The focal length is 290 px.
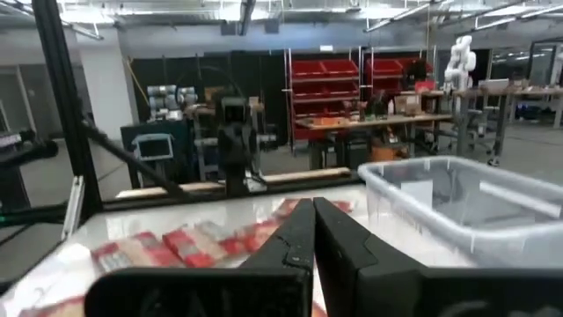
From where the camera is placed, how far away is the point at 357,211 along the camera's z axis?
0.630 metres

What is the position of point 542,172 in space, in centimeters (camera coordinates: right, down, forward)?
(255.0, 12.0, 275.5)

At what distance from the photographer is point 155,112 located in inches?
106.62

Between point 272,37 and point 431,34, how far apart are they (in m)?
2.636

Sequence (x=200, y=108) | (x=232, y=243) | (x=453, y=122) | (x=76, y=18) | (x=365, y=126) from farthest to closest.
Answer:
(x=76, y=18) > (x=453, y=122) > (x=365, y=126) > (x=200, y=108) > (x=232, y=243)

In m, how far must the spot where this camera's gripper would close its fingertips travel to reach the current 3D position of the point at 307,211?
0.020

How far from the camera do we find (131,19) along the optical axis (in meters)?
4.490

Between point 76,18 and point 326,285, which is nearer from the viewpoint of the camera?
point 326,285

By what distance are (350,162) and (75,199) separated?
2602 mm

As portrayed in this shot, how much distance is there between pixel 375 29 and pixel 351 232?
5362 mm

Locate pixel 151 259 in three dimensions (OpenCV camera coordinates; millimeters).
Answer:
(-216, 163, 463)

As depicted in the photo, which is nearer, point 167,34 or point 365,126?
point 365,126

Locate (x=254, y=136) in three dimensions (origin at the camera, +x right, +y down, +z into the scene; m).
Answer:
(-0.058, -0.049, 0.582)

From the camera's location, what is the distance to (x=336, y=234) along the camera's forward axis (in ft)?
0.240

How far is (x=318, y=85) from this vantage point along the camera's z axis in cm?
403.8

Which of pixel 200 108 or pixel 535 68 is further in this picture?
pixel 535 68

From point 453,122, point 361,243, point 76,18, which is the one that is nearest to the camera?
point 361,243

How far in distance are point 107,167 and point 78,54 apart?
2.141m

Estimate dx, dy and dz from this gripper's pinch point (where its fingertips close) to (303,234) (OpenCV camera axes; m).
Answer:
(-0.005, 0.001, -0.037)

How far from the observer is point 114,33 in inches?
180.48

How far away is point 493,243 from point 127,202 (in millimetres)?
757

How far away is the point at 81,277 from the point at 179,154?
2.354 m

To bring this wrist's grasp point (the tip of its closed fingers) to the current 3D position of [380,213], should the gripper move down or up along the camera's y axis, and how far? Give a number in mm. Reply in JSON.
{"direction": "down", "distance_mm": 62}

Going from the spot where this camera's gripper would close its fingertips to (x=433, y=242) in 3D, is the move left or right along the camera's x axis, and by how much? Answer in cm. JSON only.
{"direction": "right", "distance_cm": 15.4}

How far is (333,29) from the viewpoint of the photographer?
4721mm

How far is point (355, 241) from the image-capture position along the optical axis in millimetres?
69

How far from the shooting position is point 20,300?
0.399 metres
